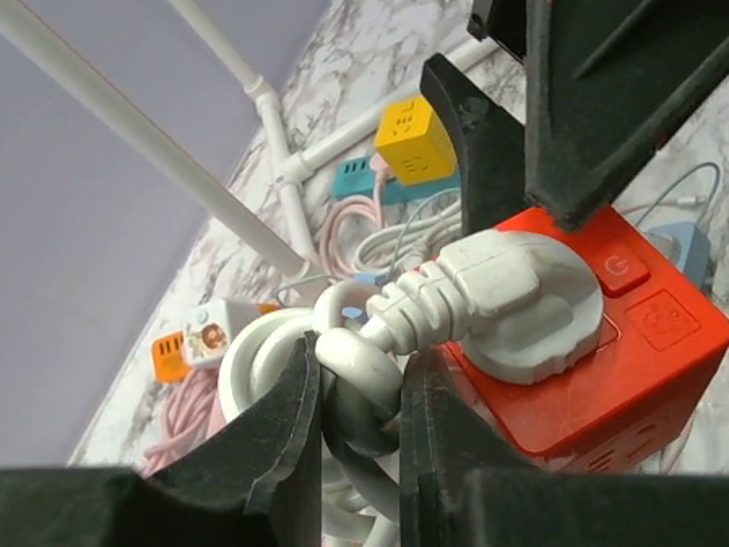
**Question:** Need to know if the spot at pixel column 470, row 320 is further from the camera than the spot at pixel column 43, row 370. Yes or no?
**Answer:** No.

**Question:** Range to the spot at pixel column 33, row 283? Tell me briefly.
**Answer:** Depth: 72.7 centimeters.

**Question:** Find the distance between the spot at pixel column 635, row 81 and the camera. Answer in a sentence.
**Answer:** The spot at pixel column 635, row 81 sits about 15.2 centimeters away.

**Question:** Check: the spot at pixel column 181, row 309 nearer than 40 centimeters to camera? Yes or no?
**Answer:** No.

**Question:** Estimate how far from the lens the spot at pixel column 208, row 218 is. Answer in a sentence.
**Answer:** It's 87.8 centimeters away.

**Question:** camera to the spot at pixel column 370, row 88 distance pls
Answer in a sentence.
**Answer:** Its depth is about 83.1 centimeters.

